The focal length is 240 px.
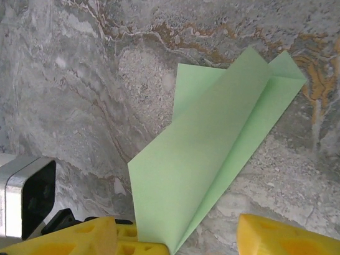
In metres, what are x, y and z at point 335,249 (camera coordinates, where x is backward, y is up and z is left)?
(-0.062, -0.032, -0.044)

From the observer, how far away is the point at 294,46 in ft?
0.36

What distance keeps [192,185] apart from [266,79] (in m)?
0.07

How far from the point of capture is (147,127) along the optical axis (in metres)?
0.20

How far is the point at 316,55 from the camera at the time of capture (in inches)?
4.09

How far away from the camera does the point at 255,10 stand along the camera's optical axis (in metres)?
0.12

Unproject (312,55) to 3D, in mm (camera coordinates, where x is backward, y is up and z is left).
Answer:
(-105, 32, -62)

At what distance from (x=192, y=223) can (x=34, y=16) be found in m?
0.36

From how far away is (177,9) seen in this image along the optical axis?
15.8 cm

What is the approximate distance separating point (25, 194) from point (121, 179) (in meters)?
0.10

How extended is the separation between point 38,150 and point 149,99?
0.34 m

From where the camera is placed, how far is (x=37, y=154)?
454 mm

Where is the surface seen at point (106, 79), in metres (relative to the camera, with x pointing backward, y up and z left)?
(-0.235, 0.045, 0.060)

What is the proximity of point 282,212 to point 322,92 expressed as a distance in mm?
63

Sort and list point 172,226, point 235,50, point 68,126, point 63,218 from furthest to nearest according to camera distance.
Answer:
point 68,126 → point 63,218 → point 172,226 → point 235,50

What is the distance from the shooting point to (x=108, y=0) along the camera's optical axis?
0.704ft

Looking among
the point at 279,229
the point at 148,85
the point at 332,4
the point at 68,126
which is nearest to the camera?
the point at 279,229

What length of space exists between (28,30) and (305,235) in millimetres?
454

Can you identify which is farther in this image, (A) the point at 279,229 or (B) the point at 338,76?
(B) the point at 338,76

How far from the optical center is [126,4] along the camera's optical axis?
0.646 feet

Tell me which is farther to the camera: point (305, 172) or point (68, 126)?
point (68, 126)

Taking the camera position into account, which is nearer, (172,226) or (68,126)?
(172,226)

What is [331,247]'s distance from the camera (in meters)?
0.06
